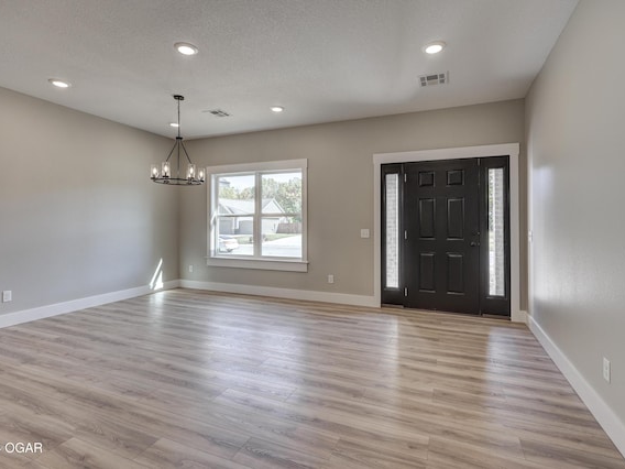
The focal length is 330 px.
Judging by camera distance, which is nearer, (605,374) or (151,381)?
(605,374)

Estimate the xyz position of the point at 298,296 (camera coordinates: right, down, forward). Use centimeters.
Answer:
(-22, 102, 546)

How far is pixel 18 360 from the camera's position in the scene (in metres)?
2.97

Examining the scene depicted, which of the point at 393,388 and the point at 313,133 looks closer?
the point at 393,388

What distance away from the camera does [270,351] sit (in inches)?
126

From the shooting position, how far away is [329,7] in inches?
97.8

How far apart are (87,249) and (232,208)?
2311 mm

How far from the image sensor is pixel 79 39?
2909 mm

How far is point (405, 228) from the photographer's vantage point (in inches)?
189

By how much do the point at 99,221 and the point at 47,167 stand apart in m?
0.99

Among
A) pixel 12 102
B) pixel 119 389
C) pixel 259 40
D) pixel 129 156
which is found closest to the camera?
pixel 119 389

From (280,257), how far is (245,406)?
3.56 metres

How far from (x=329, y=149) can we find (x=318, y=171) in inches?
14.9

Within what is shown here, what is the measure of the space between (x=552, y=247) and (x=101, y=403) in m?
3.82

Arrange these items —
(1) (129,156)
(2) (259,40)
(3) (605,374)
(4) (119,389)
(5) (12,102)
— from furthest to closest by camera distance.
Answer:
(1) (129,156)
(5) (12,102)
(2) (259,40)
(4) (119,389)
(3) (605,374)

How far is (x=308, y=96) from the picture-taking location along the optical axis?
4.16 meters

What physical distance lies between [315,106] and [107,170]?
3327mm

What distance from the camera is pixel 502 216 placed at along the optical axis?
4.34m

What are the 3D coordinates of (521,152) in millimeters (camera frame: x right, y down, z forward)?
(2635, -1036, 4210)

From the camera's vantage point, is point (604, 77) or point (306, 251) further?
point (306, 251)

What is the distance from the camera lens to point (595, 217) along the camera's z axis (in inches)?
83.5

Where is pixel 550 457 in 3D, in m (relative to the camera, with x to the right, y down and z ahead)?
(1.24, 1.16, 1.73)

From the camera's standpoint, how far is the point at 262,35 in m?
2.85
